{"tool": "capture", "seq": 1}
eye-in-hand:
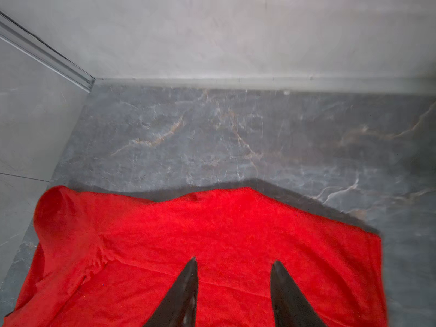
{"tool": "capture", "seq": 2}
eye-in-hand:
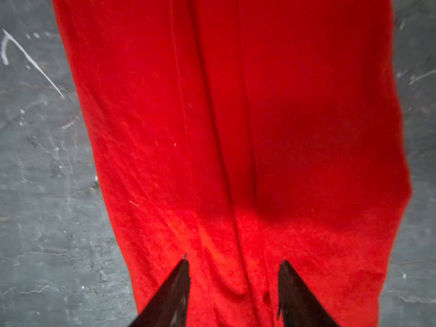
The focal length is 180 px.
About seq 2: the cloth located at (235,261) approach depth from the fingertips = 43 millimeters
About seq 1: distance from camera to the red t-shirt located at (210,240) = 249 millimeters
